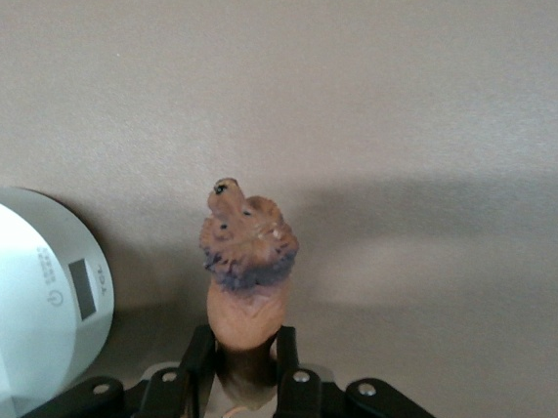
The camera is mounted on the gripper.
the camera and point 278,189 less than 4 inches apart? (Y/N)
N

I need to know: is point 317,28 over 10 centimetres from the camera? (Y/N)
Y

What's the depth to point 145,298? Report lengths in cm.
approx. 20.0 centimetres

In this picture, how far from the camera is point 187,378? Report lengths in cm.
approx. 11.7 centimetres

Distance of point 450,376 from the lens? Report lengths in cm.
approx. 19.9 centimetres

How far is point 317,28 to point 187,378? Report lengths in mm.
approx. 167 millimetres

